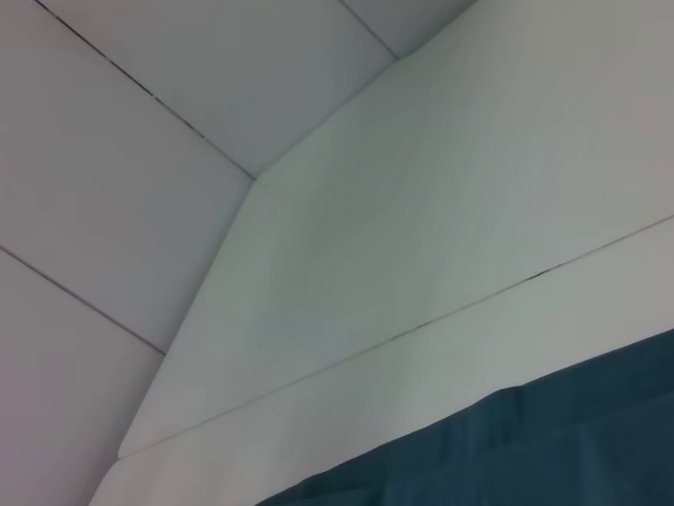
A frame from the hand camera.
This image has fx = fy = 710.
Question: Looking at this photo, what's the depth of point (275, 464) (cm)? Leave out the unit.
Answer: 61.9

Question: Which is more close to camera, point (4, 254) or point (124, 128)?
Answer: point (4, 254)

Question: Could you estimate how far point (114, 170) is from the camera (cm)? Leave out the unit.
Answer: 118.7

